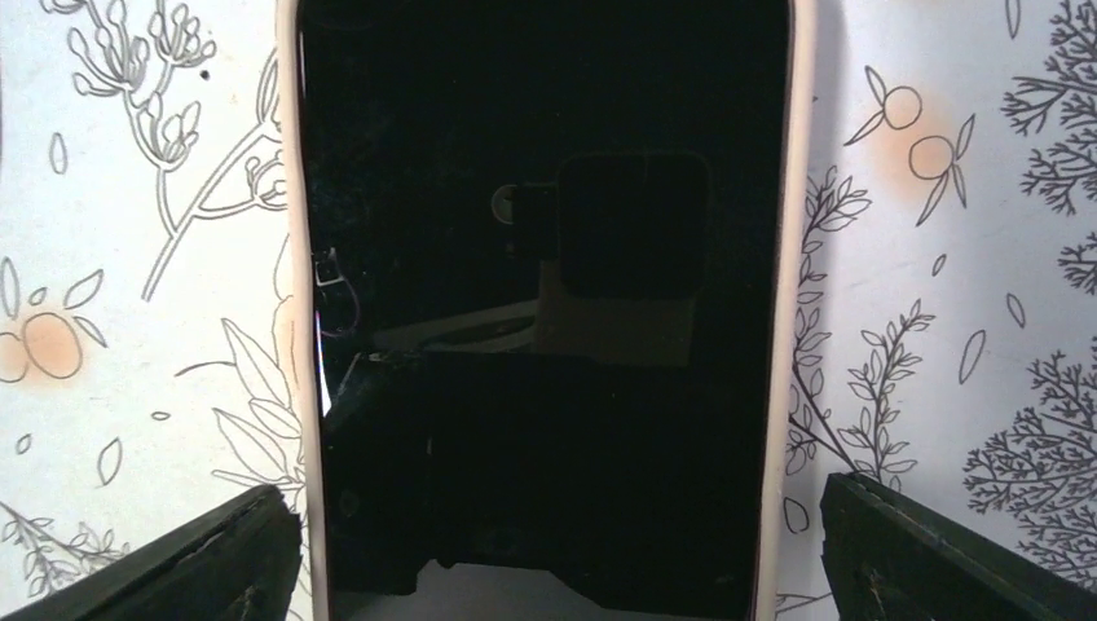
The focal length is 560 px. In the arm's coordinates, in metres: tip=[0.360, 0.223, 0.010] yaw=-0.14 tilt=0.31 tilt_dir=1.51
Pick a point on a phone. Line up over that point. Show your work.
Phone: pixel (546, 177)
Going straight down, the gripper lands at: (562, 513)
Error right in the image ≈ -0.001 m
Error up in the image ≈ 0.055 m
Image right, in the arm's axes = (cos(yaw), sin(yaw)) = (cos(-0.14), sin(-0.14)) = (0.990, -0.140)
Image up, in the arm's axes = (-sin(yaw), cos(yaw)) = (0.140, 0.990)
Move = error right * image right + error up * image up = -0.001 * (0.990, -0.140) + 0.055 * (0.140, 0.990) = (0.007, 0.055) m
New position = tip + move = (0.360, 0.223) + (0.007, 0.055) = (0.367, 0.278) m
Length of the move = sqrt(0.007^2 + 0.055^2) = 0.055 m
Lined up before the move (within 0.02 m)? 0.055 >= 0.02, so no
